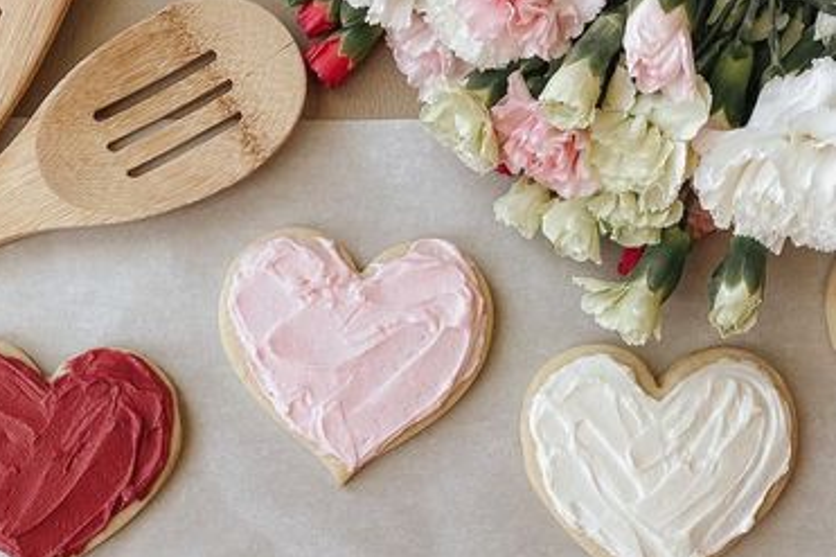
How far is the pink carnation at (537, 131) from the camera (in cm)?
63.5
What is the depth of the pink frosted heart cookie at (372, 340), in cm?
67.6
